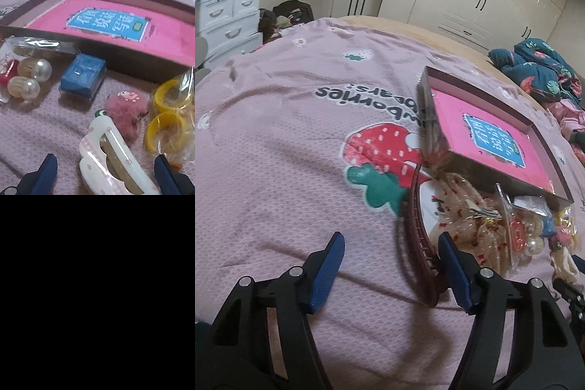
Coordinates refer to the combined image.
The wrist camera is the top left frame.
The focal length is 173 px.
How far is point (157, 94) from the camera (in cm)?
15.5
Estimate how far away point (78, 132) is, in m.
0.14
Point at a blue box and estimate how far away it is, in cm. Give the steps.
Pixel: (83, 76)
Edges: (66, 69), (101, 83)
Size in pixels = √((101 − 66)² + (83 − 69)²) = 38 px
Physical size ≈ 3.6 cm
Depth = focal length × physical size ÷ size in pixels = 173 × 3.6 ÷ 38 = 16.4 cm
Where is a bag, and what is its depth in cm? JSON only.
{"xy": [169, 123], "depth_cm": 13.4}
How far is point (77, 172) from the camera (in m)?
0.13
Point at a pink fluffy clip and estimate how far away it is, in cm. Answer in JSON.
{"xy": [127, 109], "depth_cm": 12.7}
